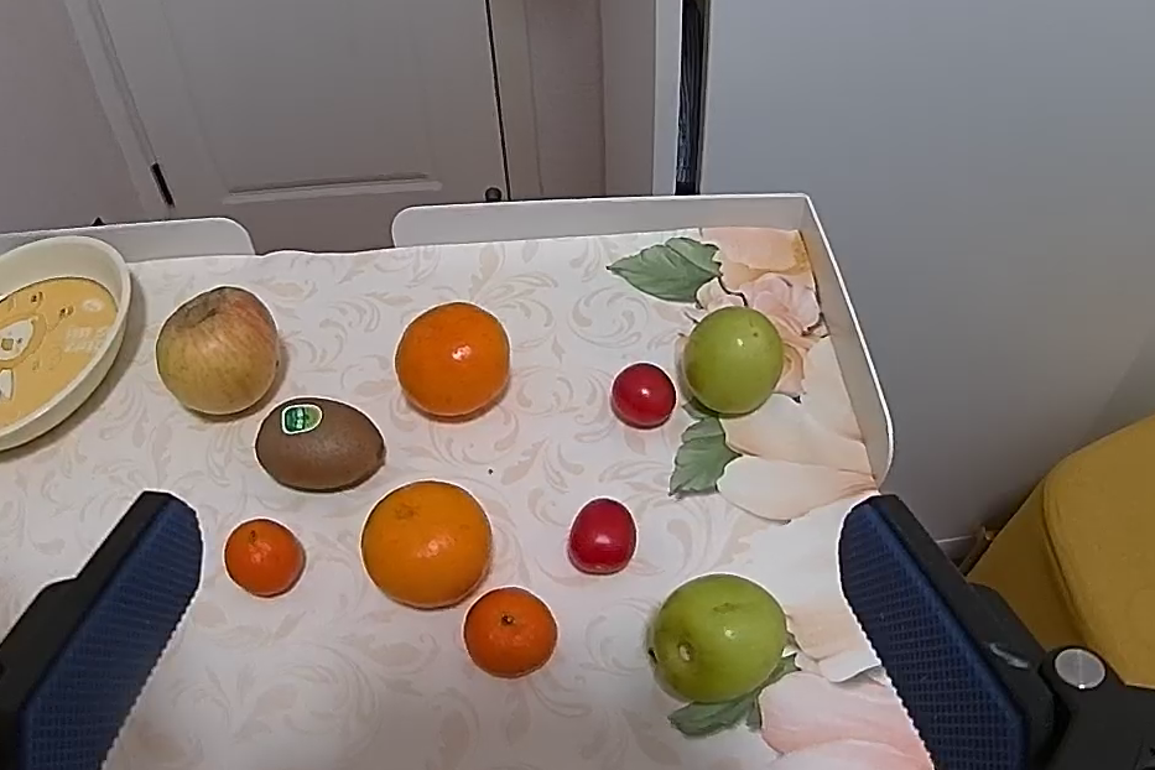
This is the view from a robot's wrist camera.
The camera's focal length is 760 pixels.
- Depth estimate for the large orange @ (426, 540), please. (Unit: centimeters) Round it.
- 30 centimetres
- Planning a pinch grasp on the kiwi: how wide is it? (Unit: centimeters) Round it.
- 5 centimetres
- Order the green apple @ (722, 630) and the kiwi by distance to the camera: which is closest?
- The green apple
